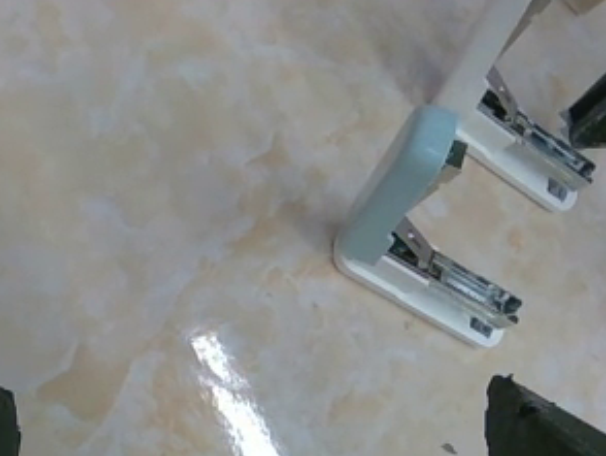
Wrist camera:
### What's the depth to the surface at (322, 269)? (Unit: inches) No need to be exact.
16 inches

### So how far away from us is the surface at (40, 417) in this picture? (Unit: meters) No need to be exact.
0.32 meters

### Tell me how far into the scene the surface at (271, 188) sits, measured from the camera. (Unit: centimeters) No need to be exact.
40 centimeters

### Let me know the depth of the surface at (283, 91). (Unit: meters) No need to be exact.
0.42 meters

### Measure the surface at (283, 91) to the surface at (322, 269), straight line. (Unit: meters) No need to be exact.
0.09 meters

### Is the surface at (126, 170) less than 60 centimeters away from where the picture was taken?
yes

